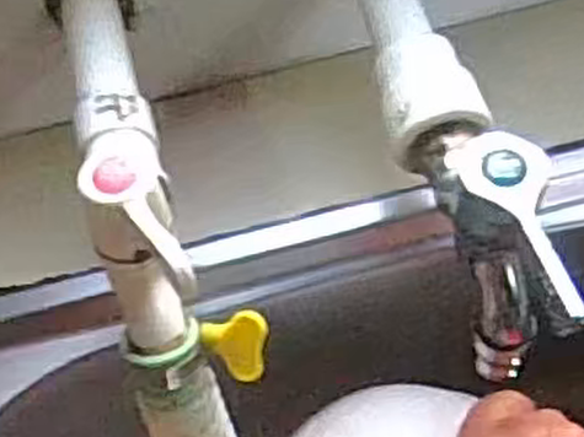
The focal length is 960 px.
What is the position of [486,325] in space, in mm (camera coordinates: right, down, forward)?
(69, 38, 341)

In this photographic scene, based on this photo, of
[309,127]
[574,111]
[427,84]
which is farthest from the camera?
[574,111]

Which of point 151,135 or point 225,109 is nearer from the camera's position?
point 151,135

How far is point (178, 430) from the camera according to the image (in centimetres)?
34.6

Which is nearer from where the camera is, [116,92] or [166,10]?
[116,92]

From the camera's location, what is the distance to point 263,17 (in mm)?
484

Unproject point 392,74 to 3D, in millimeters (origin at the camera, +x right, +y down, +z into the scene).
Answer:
(40, -57, 379)

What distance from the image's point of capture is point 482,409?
397 mm

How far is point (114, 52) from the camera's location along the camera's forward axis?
0.400m

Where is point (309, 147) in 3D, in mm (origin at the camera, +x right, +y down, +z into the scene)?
(8, -35, 473)

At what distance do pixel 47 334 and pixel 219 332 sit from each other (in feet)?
0.421

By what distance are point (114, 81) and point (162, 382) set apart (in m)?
0.126

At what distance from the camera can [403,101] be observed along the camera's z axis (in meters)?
0.368

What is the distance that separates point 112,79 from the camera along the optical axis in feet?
1.261

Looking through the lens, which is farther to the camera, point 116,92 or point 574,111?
point 574,111

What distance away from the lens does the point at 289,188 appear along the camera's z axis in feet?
1.538

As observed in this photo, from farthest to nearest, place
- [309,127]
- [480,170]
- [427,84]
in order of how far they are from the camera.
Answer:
[309,127] > [427,84] > [480,170]

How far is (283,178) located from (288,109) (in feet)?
0.118

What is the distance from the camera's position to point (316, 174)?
46.8 centimetres

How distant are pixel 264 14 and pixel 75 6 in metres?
0.107

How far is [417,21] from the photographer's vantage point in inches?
15.69

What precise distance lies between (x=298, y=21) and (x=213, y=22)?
0.141ft

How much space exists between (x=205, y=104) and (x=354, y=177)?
87 millimetres
